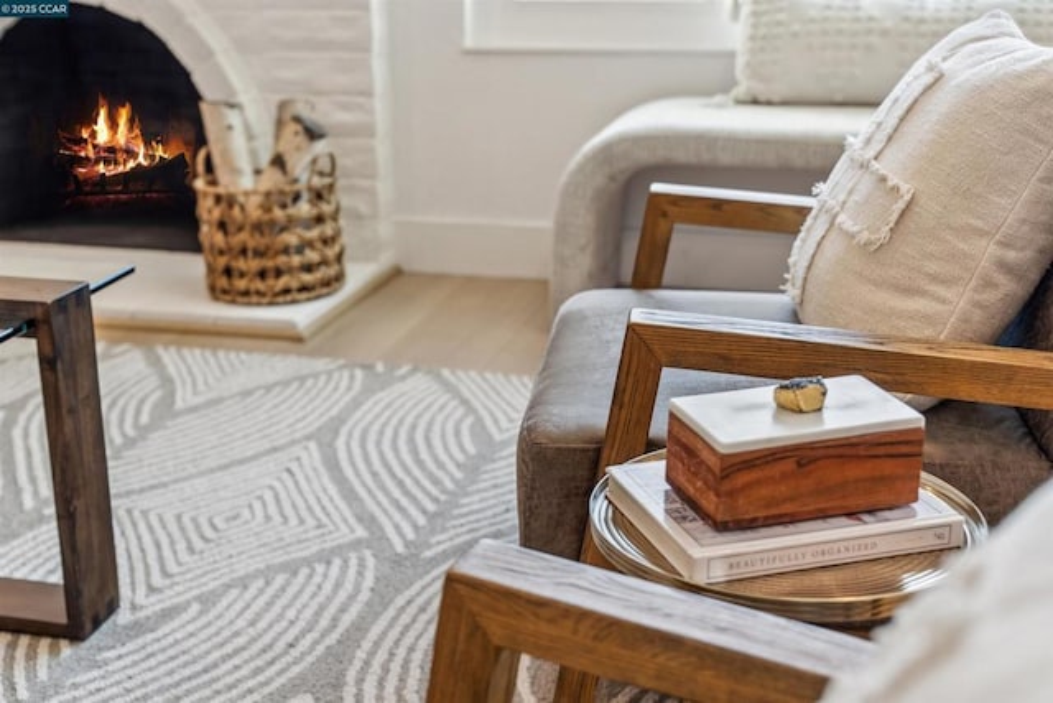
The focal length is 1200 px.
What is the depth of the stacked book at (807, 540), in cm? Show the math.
Opposite edges: (608, 499), (965, 538)
Real size ~ 29.6 cm
Size in pixels = sqrt((965 - 608)**2 + (538 - 499)**2) = 359 px
Distance = focal length * real size / size in pixels = 1200 * 29.6 / 359 = 98.9 cm
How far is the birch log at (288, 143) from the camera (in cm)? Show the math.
Opposite edges: (294, 99), (269, 188)
Real size ~ 22.6 cm
Size in pixels = sqrt((294 - 269)**2 + (188 - 99)**2) = 92 px
Distance = focal length * real size / size in pixels = 1200 * 22.6 / 92 = 294.8 cm
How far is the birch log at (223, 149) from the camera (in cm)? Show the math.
Opposite edges: (219, 100), (238, 188)
Real size ~ 21.6 cm
Size in pixels = sqrt((238 - 219)**2 + (188 - 100)**2) = 90 px
Distance = focal length * real size / size in pixels = 1200 * 21.6 / 90 = 288.0 cm
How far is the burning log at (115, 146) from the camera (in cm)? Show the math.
Opposite edges: (57, 154), (187, 154)
Real size ~ 23.6 cm
Size in pixels = 187 - 57 = 130 px
Distance = focal length * real size / size in pixels = 1200 * 23.6 / 130 = 217.8 cm
